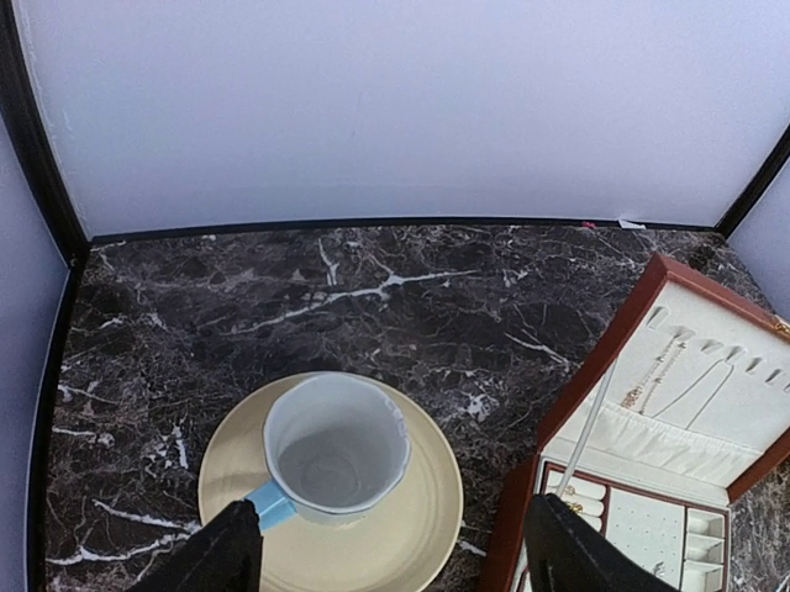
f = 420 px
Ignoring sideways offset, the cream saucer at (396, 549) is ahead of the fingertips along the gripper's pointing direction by 11.9 cm.
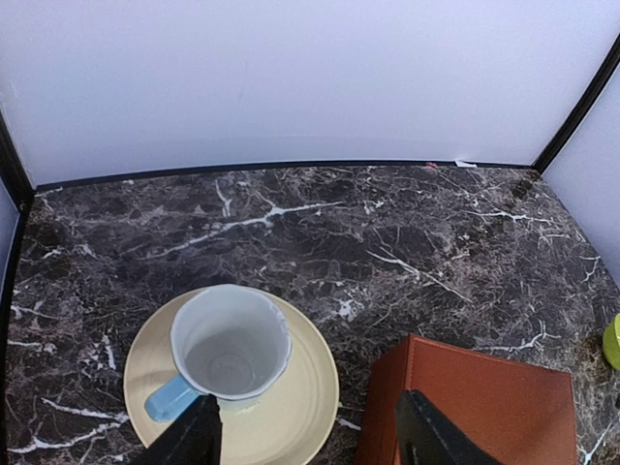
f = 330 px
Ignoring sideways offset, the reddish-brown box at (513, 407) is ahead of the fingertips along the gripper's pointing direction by 9.2 cm.
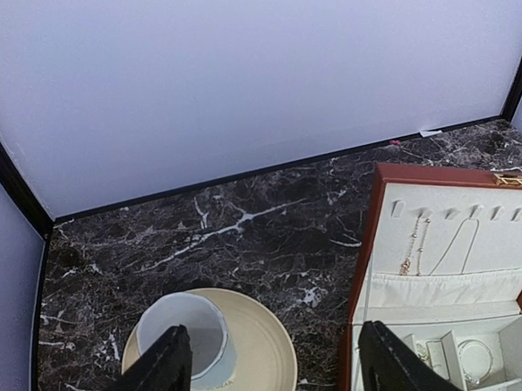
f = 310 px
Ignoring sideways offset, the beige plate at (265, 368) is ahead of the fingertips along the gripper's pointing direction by 12.5 cm.
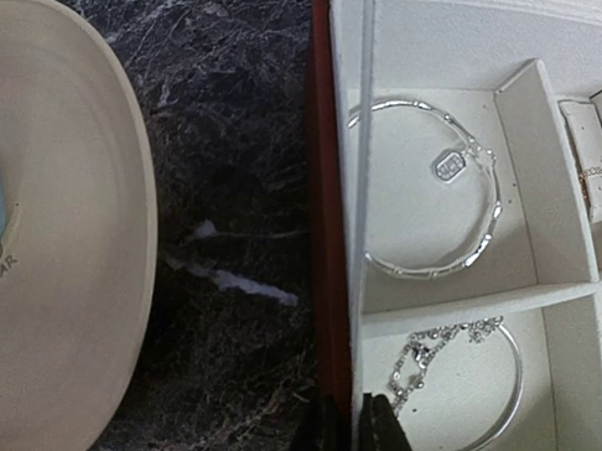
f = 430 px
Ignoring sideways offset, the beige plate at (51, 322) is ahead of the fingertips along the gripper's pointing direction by 3.2 cm.
